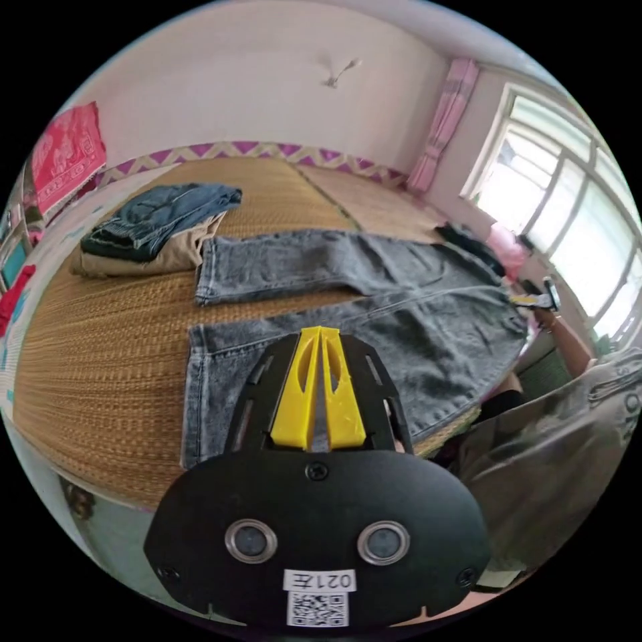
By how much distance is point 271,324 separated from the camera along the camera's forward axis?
1.172 ft

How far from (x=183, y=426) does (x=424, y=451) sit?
0.413 meters

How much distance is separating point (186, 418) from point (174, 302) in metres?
0.255

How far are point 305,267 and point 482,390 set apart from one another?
575 millimetres

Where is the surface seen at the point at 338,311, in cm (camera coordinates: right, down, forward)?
(3.4, -3.3, 41.5)

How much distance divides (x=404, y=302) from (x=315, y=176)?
5.522ft

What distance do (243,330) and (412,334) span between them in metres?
0.376

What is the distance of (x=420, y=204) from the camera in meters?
1.949

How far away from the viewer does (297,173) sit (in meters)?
1.358

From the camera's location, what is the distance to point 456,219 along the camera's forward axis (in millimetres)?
2082

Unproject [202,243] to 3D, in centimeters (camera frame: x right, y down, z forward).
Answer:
(-33.2, -22.9, 42.8)

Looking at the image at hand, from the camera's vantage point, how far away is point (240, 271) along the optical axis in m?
0.423

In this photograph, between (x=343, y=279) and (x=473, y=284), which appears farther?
(x=473, y=284)

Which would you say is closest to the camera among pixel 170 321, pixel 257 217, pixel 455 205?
pixel 170 321

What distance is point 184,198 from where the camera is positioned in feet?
1.410

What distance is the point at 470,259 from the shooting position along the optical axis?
803 mm

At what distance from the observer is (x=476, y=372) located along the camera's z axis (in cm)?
41.3

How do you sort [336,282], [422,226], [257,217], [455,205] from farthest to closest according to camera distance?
[455,205]
[422,226]
[257,217]
[336,282]

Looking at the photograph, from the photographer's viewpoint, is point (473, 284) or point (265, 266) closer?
point (265, 266)

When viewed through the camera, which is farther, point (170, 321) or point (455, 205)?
point (455, 205)

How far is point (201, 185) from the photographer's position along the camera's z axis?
0.508m

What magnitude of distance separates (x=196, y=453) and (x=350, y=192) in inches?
66.95

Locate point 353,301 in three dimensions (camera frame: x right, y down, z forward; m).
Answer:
(0.074, -0.060, 0.447)
